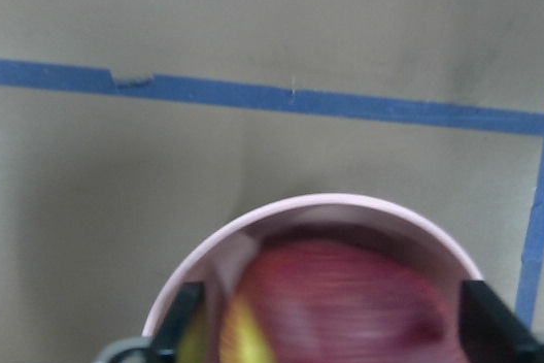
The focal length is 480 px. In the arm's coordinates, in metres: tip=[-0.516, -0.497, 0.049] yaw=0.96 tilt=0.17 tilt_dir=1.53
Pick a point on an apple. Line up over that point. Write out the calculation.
Apple: at (340, 338)
Spot straight below the gripper: (331, 302)
Error right in the image ≈ 0.002 m
Error up in the image ≈ -0.010 m
Image right, in the arm's axes = (cos(yaw), sin(yaw)) = (cos(0.96), sin(0.96)) = (0.574, 0.819)
Image up, in the arm's axes = (-sin(yaw), cos(yaw)) = (-0.819, 0.574)
Move = error right · image right + error up · image up = 0.002 · (0.574, 0.819) + (-0.010) · (-0.819, 0.574) = (0.009, -0.004) m
Target = tip + move = (-0.516, -0.497) + (0.009, -0.004) = (-0.507, -0.501) m
Length of the move = √(0.009² + (-0.004)²) = 0.010 m
Lined up before moving (within 0.02 m)? 0.010 < 0.02, so yes
